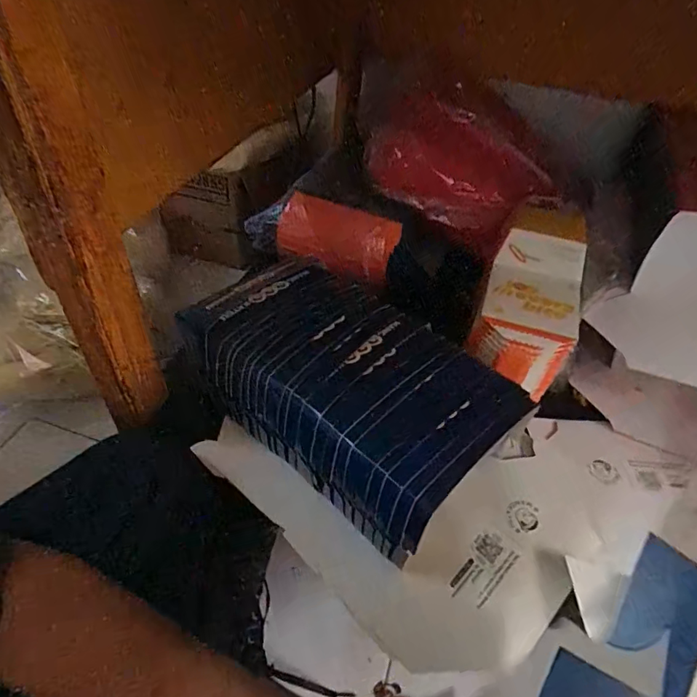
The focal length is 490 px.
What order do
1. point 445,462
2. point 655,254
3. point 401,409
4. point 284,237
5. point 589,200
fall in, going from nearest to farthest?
1. point 445,462
2. point 401,409
3. point 655,254
4. point 589,200
5. point 284,237

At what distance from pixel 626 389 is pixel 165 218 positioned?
0.789 m

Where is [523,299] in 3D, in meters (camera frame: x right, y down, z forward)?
(0.205, -0.057, 0.571)

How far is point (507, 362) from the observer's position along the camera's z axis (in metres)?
0.555

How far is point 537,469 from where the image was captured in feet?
1.787

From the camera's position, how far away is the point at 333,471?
1.465 feet

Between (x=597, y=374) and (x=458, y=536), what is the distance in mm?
363

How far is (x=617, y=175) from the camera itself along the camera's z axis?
61.6 cm

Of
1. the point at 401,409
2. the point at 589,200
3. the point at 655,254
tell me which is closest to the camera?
the point at 401,409

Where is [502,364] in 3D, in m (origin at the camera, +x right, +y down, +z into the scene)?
(0.177, 0.018, 0.560)

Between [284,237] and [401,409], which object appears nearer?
[401,409]

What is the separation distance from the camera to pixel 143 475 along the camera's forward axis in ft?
1.662

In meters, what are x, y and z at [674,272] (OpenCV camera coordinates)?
(0.399, -0.093, 0.597)

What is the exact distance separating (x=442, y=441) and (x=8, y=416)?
0.681 meters

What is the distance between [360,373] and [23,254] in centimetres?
74.1

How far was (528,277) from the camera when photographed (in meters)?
0.621

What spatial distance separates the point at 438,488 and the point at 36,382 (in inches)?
24.47

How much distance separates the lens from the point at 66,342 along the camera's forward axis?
2.328 feet

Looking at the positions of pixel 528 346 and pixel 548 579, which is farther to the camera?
pixel 528 346

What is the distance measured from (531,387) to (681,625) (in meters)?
0.362

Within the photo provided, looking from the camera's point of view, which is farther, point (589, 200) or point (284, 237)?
point (284, 237)

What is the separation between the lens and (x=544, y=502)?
0.519 meters

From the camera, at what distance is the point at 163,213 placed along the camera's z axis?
0.840m
